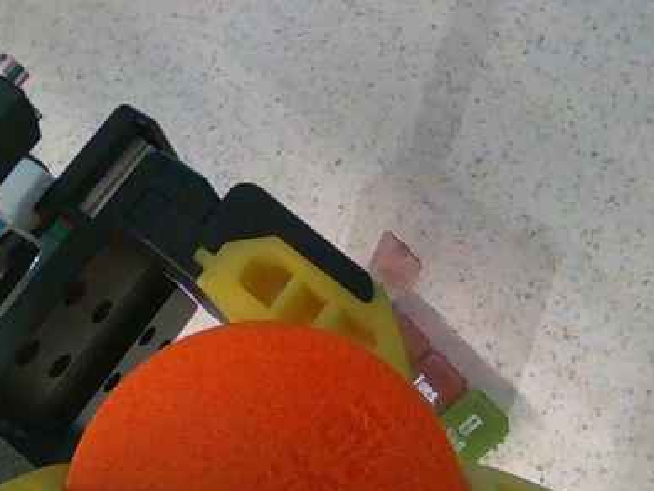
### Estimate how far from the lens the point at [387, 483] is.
7.5 centimeters.

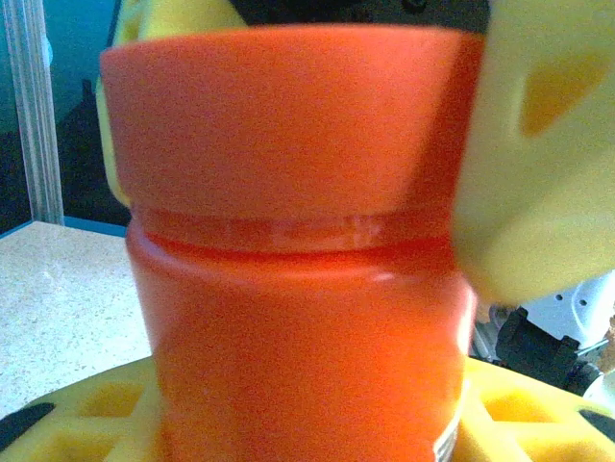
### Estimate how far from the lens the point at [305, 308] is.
4.3 centimeters.

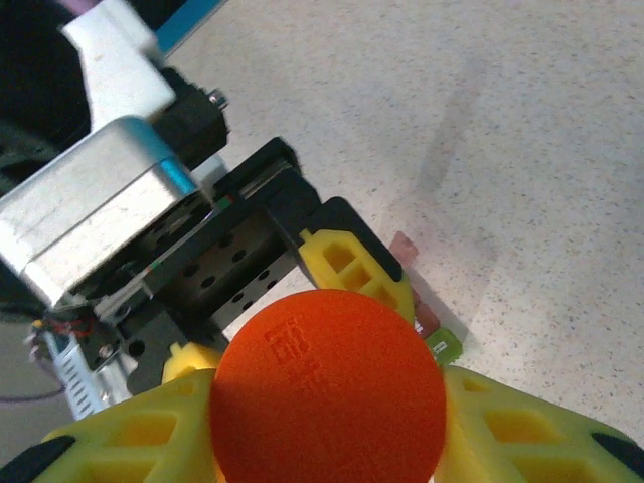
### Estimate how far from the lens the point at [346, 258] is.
14.7 centimeters.

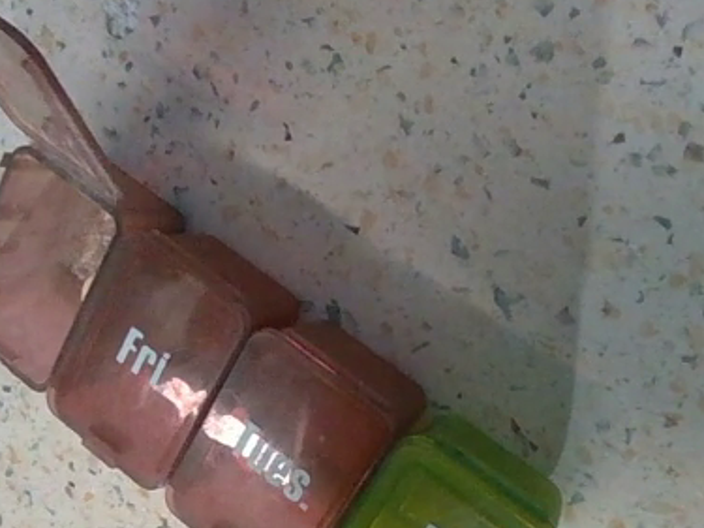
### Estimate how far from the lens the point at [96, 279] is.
13.0 centimeters.

